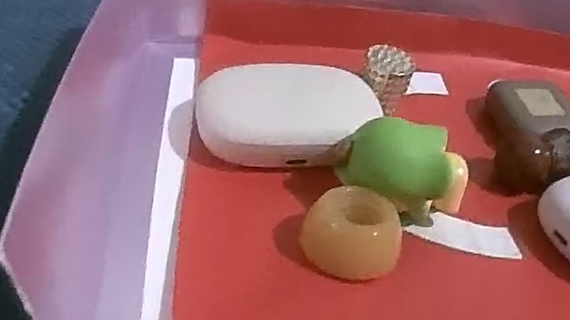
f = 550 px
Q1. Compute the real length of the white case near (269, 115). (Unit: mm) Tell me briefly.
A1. Looks like 78 millimeters.

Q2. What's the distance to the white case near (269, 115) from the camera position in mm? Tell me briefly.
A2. 220 millimeters, roughly.

